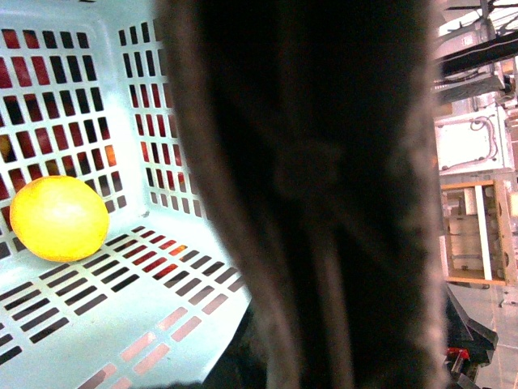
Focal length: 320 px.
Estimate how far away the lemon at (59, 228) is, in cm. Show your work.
Physical size ≈ 7.0 cm
Endpoints: (59, 176), (59, 261)
Size in pixels = 261 − 176 = 85 px
Depth = focal length × physical size / size in pixels = 320 × 7.0 / 85 = 26.4 cm
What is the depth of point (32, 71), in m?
0.26
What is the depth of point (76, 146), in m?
0.29
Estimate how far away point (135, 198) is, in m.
0.35
